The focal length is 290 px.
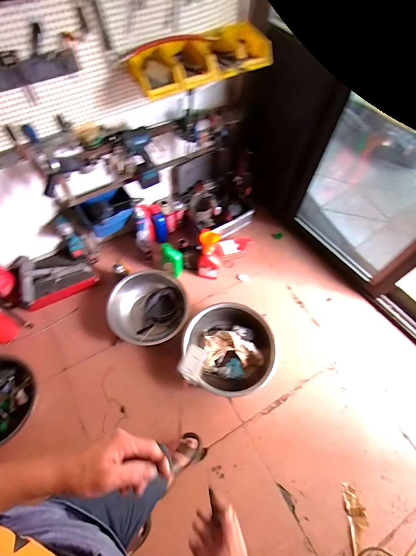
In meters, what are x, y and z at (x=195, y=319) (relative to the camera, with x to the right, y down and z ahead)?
(-0.057, 0.187, 1.314)

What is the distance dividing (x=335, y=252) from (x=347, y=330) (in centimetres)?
44.1

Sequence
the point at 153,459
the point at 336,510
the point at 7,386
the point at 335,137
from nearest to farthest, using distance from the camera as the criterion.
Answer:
the point at 153,459
the point at 336,510
the point at 7,386
the point at 335,137

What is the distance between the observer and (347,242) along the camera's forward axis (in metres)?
1.622

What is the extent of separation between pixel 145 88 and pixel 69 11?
250 millimetres

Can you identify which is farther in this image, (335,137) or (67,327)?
(335,137)

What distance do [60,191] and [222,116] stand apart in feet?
2.553

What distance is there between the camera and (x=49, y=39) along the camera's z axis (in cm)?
80.6

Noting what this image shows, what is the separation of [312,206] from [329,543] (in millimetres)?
1497

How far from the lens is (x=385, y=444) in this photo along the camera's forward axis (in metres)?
1.216

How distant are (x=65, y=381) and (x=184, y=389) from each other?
20.82 inches

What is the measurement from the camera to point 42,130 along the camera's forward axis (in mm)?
994

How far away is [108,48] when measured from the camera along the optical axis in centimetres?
89.7

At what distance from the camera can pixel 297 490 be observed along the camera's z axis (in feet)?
3.754

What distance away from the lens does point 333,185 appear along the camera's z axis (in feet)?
5.793

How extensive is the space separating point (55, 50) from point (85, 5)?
0.140m

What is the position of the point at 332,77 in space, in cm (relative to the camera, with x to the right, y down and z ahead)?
(48.5, -78.1, 114.2)

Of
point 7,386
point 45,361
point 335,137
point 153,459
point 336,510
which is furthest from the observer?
point 335,137

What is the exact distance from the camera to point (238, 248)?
63.34 inches

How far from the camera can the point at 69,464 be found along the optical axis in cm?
35.0

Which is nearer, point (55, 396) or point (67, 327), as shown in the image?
point (55, 396)

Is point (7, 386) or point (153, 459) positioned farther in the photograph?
point (7, 386)

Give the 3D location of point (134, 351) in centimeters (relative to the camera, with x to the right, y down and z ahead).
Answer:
(-34.1, 34.1, 136.0)
